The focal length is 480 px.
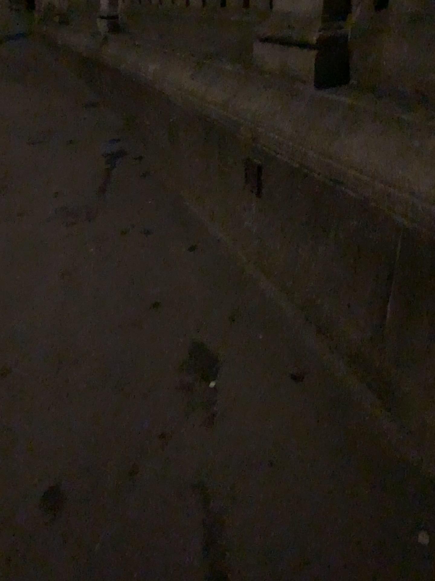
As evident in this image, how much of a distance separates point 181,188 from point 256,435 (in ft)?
5.40

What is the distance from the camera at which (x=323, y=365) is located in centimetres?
163

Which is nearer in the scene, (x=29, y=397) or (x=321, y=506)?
(x=321, y=506)

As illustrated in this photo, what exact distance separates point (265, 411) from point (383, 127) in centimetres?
92

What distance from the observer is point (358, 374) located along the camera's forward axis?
150 cm

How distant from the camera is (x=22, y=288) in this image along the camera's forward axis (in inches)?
87.6

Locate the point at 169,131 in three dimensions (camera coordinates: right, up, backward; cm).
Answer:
(-27, 87, -276)

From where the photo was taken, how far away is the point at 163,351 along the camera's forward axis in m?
1.80

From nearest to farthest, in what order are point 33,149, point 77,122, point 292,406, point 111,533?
1. point 111,533
2. point 292,406
3. point 33,149
4. point 77,122

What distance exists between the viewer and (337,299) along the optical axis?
1521 millimetres

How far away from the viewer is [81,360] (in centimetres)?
179

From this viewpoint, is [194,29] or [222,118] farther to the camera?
[194,29]

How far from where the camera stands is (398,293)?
1.26m

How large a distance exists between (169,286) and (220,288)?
0.23 metres

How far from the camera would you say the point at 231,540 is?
4.01 feet

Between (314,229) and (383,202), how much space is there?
0.35 metres

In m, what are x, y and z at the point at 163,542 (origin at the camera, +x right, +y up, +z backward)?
(-0.14, -0.66, -1.23)

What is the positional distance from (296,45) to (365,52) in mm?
282

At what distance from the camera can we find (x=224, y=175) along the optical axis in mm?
2160

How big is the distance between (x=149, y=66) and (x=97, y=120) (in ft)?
4.99

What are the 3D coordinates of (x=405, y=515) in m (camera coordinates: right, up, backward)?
(0.49, -0.60, -1.24)

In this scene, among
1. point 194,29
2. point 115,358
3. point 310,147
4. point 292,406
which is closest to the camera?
point 310,147

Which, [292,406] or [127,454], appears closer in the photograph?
[127,454]
